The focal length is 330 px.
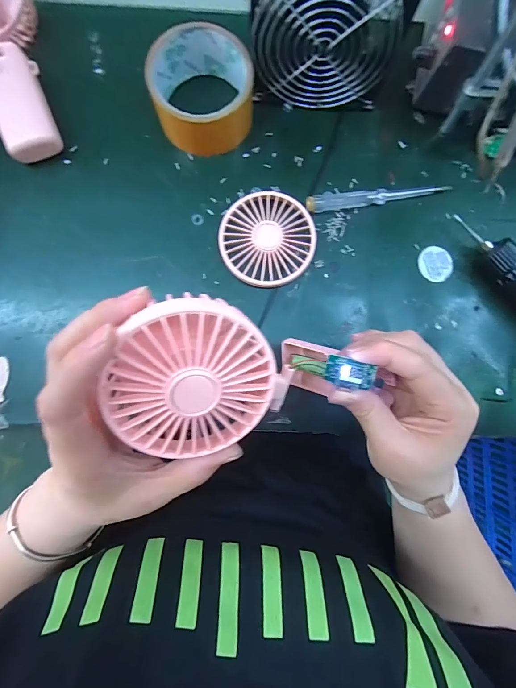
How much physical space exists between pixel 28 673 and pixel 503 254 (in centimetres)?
42.7

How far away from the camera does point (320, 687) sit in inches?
6.69

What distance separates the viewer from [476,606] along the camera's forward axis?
27.3 cm

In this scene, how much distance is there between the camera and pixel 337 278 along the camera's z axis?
12.49 inches

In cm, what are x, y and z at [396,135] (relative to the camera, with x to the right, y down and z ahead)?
(13.7, -20.7, 32.7)

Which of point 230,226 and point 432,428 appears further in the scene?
point 230,226

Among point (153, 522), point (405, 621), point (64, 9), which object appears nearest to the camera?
point (405, 621)

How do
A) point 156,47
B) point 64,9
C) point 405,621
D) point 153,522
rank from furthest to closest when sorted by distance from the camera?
point 64,9, point 156,47, point 153,522, point 405,621

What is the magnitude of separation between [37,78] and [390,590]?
0.503 meters

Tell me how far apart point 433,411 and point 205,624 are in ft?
0.599

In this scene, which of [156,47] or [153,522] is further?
[156,47]

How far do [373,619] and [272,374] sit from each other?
6.18 inches

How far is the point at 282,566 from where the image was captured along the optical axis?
0.703 feet

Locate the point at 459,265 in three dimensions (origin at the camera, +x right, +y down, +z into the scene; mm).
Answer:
(195, -76, 319)

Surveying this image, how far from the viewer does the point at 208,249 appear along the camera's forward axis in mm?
314

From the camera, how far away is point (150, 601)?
0.188m

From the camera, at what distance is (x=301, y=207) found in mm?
307

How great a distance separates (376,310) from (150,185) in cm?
25.0

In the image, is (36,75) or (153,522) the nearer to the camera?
(153,522)

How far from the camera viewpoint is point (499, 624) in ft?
0.888

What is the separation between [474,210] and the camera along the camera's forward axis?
32.2cm

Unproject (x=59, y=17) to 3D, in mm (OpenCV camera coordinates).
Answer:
(-190, -313, 316)

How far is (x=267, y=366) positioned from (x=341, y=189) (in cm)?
23.1
